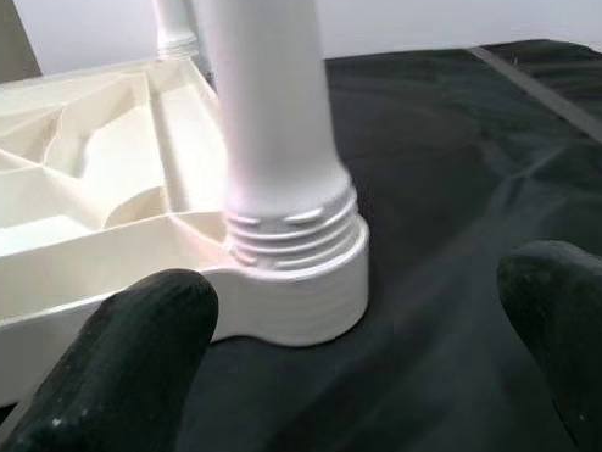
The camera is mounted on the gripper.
point (61, 139) observed depth:
39.0 cm
point (38, 141) camera range:
40.1 cm
distance from camera to point (290, 83):
14.8 cm
est. distance point (124, 344) to point (579, 263):
7.2 cm
more remote of point (151, 254) and point (124, 344):
point (151, 254)
point (38, 141) to point (149, 239) straight line:
25.3 cm
